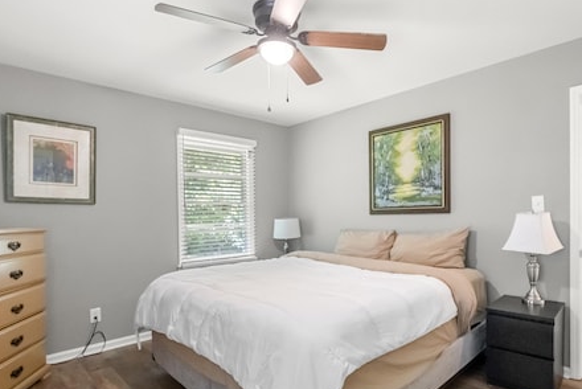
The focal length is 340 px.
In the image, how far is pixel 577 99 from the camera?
90.8 inches

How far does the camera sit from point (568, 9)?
202 centimetres

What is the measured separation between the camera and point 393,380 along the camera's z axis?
5.34 ft

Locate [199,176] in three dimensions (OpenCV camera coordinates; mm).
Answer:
(-1010, -182, 4039)

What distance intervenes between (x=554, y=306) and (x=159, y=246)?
11.8ft

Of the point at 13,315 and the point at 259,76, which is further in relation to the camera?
the point at 259,76

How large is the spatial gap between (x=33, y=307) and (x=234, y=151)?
2.47 meters

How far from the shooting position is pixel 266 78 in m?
3.23

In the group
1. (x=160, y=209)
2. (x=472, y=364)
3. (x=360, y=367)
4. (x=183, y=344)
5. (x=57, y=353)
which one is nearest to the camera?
(x=360, y=367)

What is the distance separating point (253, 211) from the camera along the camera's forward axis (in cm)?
442

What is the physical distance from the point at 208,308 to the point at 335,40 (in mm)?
1679

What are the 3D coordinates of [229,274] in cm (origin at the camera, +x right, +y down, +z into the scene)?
(-46, 63, 268)

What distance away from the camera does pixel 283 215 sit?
4776mm

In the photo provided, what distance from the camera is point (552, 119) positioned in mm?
2423

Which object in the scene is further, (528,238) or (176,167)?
(176,167)

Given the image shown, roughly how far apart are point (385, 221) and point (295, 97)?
1.63m

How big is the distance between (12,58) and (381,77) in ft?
9.74

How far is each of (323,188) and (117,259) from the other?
2384 millimetres

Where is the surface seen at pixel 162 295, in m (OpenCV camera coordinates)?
(-0.87, 0.71, 2.40)

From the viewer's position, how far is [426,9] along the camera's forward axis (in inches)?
82.8

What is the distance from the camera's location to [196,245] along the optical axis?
3.98 m

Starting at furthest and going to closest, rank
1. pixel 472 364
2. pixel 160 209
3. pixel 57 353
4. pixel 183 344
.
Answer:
pixel 160 209
pixel 57 353
pixel 472 364
pixel 183 344

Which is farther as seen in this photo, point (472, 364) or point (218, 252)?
point (218, 252)
